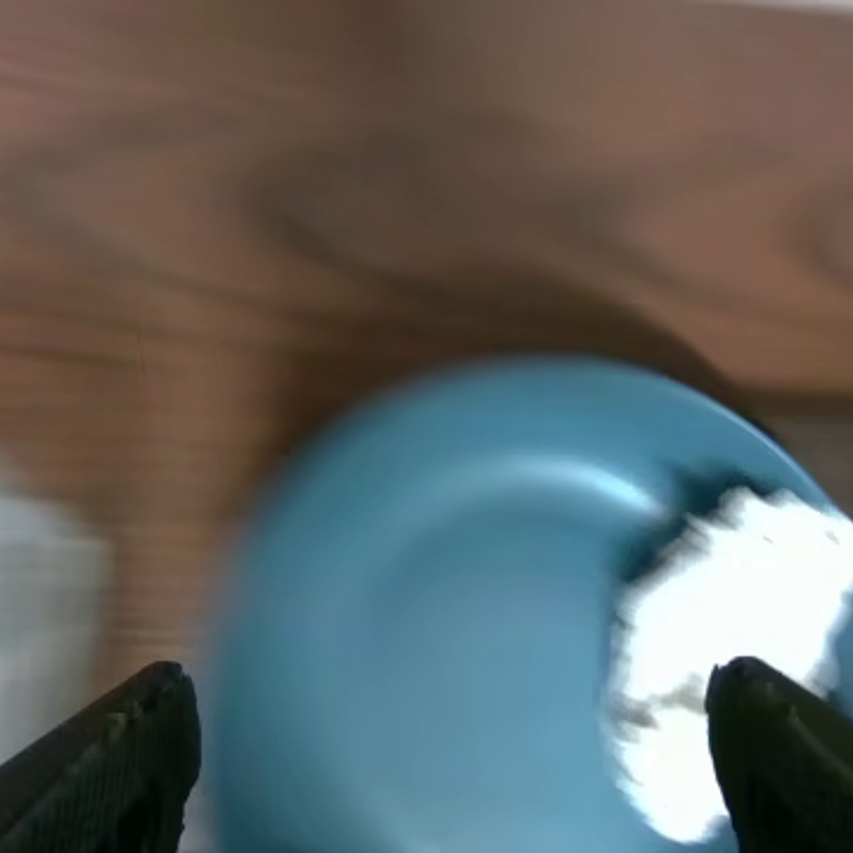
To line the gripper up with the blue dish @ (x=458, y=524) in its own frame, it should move 0.4 cm right and 6.8 cm down.
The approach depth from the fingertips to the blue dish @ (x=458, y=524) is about 14.2 cm.
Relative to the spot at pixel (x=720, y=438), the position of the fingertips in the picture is lower.
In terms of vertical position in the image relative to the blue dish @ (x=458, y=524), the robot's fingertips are further down.
